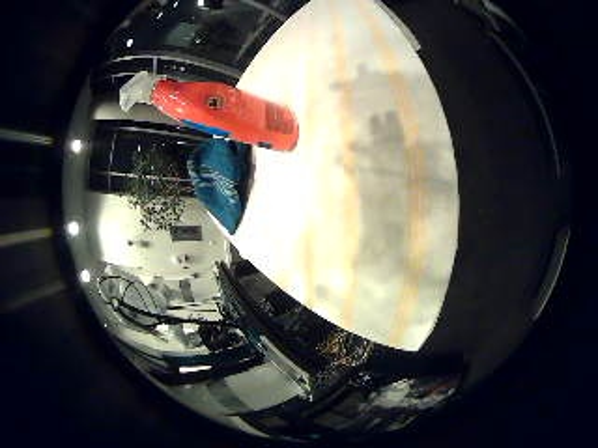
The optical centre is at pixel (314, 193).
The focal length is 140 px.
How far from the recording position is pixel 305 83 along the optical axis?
8.34 inches

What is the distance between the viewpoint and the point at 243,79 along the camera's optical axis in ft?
2.09

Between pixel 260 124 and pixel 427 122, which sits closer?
pixel 427 122

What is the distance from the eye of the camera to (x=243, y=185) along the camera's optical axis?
337mm

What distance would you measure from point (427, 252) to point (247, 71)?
103.4 cm

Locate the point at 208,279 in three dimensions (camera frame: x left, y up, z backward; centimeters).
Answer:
(240.4, -200.3, -214.5)

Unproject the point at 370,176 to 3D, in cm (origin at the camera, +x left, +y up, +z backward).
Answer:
(-4.9, 1.0, -12.9)

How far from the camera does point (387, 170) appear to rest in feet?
0.39

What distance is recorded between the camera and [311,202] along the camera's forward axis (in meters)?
0.18

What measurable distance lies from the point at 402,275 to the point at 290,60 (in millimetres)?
448

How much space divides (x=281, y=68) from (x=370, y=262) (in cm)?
45.2

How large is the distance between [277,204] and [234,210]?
0.528 ft

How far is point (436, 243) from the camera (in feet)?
0.28

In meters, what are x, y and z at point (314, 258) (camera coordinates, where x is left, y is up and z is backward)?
(0.006, -0.093, -0.169)

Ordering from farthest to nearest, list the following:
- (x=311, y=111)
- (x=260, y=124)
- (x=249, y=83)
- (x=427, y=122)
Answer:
(x=249, y=83), (x=311, y=111), (x=260, y=124), (x=427, y=122)

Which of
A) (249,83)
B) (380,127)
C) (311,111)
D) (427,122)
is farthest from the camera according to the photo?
(249,83)

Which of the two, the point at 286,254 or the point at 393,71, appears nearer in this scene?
the point at 393,71

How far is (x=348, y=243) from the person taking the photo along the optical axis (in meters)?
0.14

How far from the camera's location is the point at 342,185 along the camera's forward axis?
0.491ft

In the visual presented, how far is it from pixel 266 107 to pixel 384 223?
0.20 m

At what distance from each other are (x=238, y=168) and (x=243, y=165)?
30mm

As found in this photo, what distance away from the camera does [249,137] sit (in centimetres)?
15.2

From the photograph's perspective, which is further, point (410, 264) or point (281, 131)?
point (281, 131)
